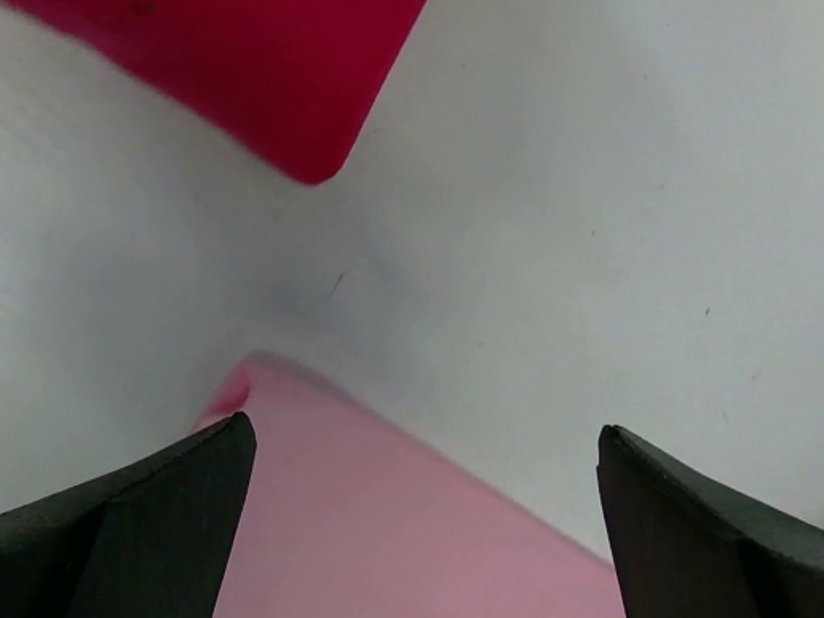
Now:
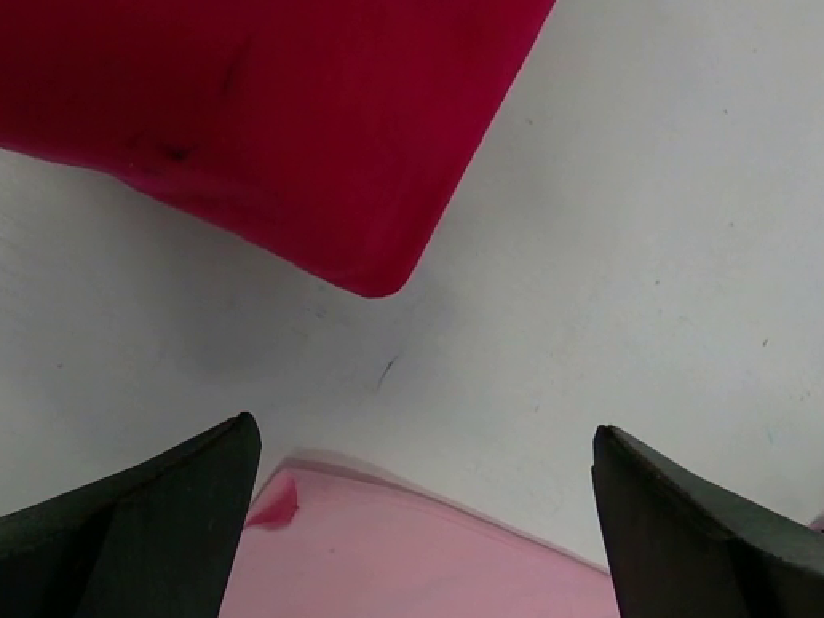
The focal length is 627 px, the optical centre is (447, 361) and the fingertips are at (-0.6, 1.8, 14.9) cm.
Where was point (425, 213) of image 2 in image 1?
[353, 107]
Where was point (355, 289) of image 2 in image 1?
[294, 174]
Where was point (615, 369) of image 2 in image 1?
[560, 316]
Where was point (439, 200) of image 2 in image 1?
[366, 96]
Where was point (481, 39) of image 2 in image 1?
out of view
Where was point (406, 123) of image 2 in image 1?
[333, 17]
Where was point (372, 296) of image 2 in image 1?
[306, 182]
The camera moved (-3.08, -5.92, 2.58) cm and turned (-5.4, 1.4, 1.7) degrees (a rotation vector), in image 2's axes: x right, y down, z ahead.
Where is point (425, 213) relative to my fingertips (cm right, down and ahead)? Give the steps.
In image 1: (353, 107)
Lens distortion: small
Corrected for the turn = (353, 107) rotated by (5.4, -1.4, -1.7) degrees = (324, 37)
Shift in y = 37 - 213 = -176 px
Pixels from centre = 37 - 361 = -324 px
Depth = (focal length * move down - pixels from centre * move ahead) / shift = (627 * (-5.92) - (-324) * 2.58) / (-176) = (-3711.84 - (-835.92)) / (-176) = -2875.92 / (-176) = 16.3 cm
Right of the camera = (x - centre x) * depth / focal length = (425 - 447) * 16.3 / 627 = -0.6 cm
Down from the camera = (y - centre y) * depth / focal length = (213 - 361) * 16.3 / 627 = -3.8 cm
Offset = (right, down, depth) - fingertips = (-0.6, -3.8, 16.3) - (-0.6, 1.8, 14.9) = (0.0, -5.6, 1.4) cm
Would the fingertips close on that exact spot? no
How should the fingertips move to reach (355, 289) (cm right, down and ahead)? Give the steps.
In image 1: (294, 174)
Lens distortion: small
Corrected for the turn = (294, 174) rotated by (5.4, -1.4, -1.7) degrees = (266, 111)
Shift in y = 111 - 289 = -178 px
Pixels from centre = 111 - 361 = -250 px
Depth = (focal length * move down - pixels from centre * move ahead) / shift = (627 * (-5.92) - (-250) * 2.58) / (-178) = (-3711.84 - (-645)) / (-178) = -3066.84 / (-178) = 17.2 cm
Right of the camera = (x - centre x) * depth / focal length = (355 - 447) * 17.2 / 627 = -2.5 cm
Down from the camera = (y - centre y) * depth / focal length = (289 - 361) * 17.2 / 627 = -2.0 cm
Offset = (right, down, depth) - fingertips = (-2.5, -2.0, 17.2) - (-0.6, 1.8, 14.9) = (-1.9, -3.8, 2.3) cm
Would the fingertips close on that exact spot? no
